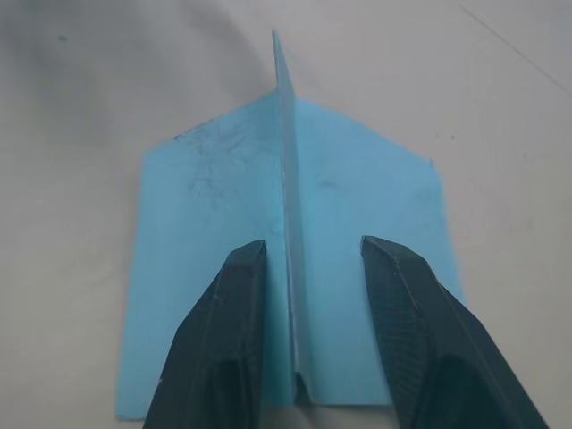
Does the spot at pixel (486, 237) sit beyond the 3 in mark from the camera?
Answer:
Yes.
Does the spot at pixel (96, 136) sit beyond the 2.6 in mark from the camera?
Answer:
Yes.
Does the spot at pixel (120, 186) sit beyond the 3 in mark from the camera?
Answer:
Yes.
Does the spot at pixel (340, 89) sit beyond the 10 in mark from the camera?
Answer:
No.
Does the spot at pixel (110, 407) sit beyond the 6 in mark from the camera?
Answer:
No.
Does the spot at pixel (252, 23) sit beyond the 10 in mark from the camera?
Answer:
No.
